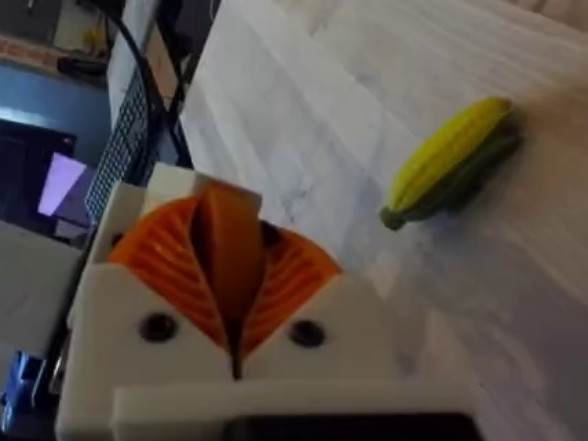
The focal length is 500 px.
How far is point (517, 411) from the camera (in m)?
0.232
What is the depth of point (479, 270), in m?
0.265
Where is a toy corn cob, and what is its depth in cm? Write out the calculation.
Location: (452, 160)
Opposite edges: (387, 228), (511, 104)
Size in the image = sqrt((511 - 387)**2 + (228 - 104)**2) = 175 px
True size ~ 9.4 cm
Depth = focal length * true size / size in the image = 500 * 9.4 / 175 = 26.9 cm
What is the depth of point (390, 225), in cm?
30.2
